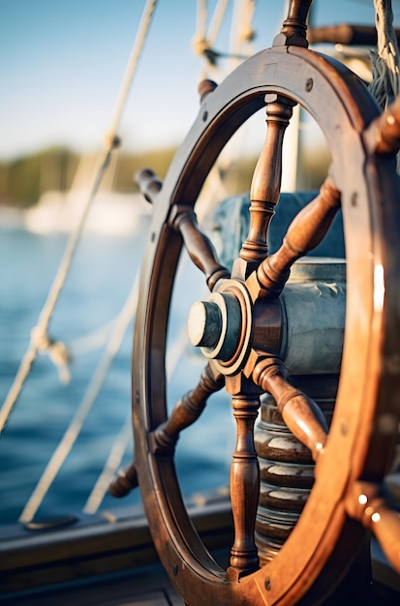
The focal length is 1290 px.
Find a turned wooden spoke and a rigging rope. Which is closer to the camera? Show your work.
Turned wooden spoke: at (244, 488), depth ≈ 225.1 cm
Rigging rope: at (83, 407), depth ≈ 431.7 cm
Compare the depths: 225.1 < 431.7
Closer: turned wooden spoke
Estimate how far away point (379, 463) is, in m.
1.977
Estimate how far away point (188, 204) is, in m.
2.567
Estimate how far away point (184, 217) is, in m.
2.541
